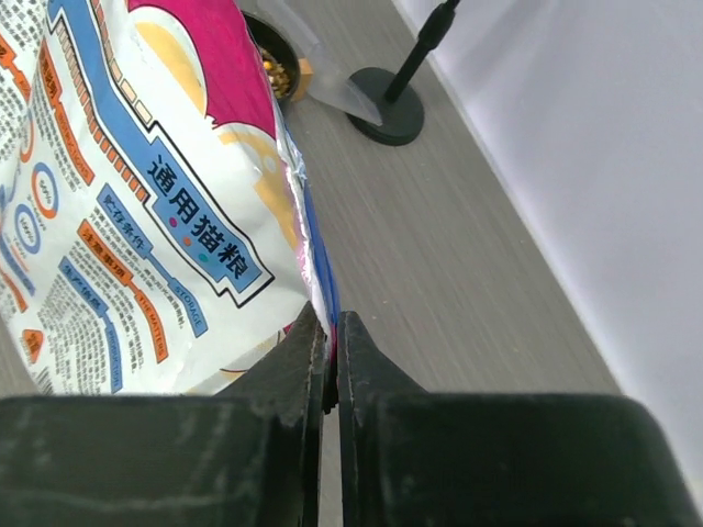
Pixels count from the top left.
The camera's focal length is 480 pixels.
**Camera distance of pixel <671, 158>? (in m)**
0.487 metres

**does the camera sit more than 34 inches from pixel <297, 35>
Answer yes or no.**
No

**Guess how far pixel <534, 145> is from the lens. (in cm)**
60.8 centimetres

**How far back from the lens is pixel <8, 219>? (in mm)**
241 millimetres

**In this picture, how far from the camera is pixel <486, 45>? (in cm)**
62.8 centimetres

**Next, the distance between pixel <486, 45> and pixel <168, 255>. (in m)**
0.594 metres

